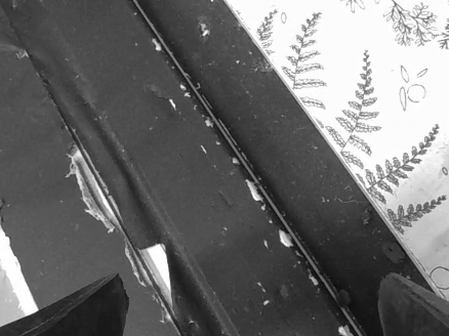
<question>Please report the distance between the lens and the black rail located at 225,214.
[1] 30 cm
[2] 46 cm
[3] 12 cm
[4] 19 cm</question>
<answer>4</answer>
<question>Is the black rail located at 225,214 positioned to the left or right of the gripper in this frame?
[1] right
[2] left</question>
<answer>2</answer>
